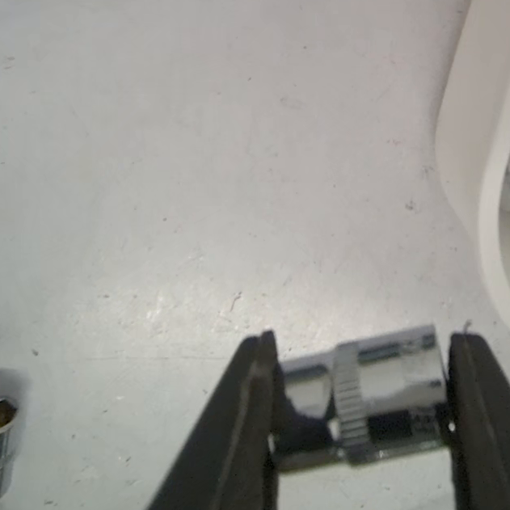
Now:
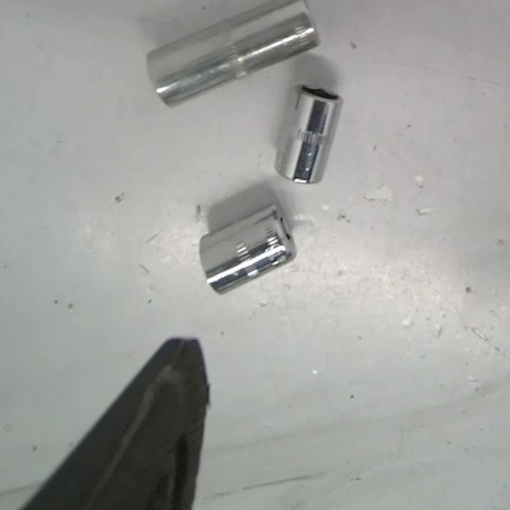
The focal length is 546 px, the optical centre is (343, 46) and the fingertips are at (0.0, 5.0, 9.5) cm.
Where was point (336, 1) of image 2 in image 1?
[12, 317]
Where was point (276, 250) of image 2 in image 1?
out of view
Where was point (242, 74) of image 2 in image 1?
out of view
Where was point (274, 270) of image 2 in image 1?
out of view
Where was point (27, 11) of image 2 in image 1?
out of view
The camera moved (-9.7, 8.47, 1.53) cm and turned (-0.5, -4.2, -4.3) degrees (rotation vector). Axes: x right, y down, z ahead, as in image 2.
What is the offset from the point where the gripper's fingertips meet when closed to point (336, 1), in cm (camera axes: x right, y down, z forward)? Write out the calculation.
Match in image 1: (12, 317)
Lens distortion: small
Corrected for the turn = (12, 317) rotated by (0.5, 4.2, 4.3) degrees = (48, 277)
Shift in x = 48 - 336 = -288 px
Pixels from centre = 48 - 343 = -295 px
Depth = (focal length · move right - pixels from centre · move ahead) / shift = (546 · (-9.7) - (-295) · 1.53) / (-288) = (-5296.2 - (-451.35)) / (-288) = -4844.85 / (-288) = 16.8 cm
Right of the camera = (x - centre x) · depth / focal length = (336 - 343) · 16.8 / 546 = -0.2 cm
Down from the camera = (y - centre y) · depth / focal length = (1 - 46) · 16.8 / 546 = -1.4 cm
From the fingertips = (right, down, depth) - fingertips = (-0.2, -1.4, 16.8) - (0.0, 5.0, 9.5) = (-0.2, -6.4, 7.3) cm
Would closing now pinch that exact spot? no
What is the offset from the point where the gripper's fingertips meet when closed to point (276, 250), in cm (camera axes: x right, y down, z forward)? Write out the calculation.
Match in image 1: out of view, so can't triangulate
Depth ≈ 16.3 cm
Right of the camera ≈ -2.0 cm
Down from the camera ≈ 5.7 cm
From the fingertips = (right, down, depth) - fingertips = (-2.0, 5.7, 16.3) - (0.0, 5.0, 9.5) = (-2.0, 0.7, 6.8) cm
Would closing now pinch that exact spot? no
